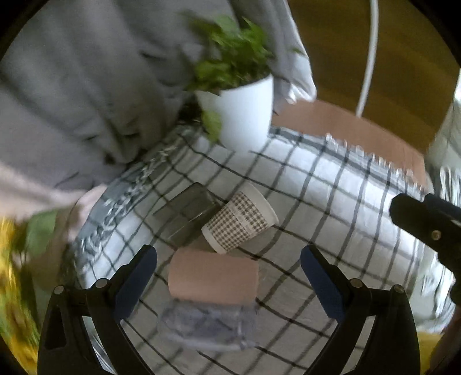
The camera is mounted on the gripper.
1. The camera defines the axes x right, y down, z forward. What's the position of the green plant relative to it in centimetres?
[2.2, -13.3, 26.1]
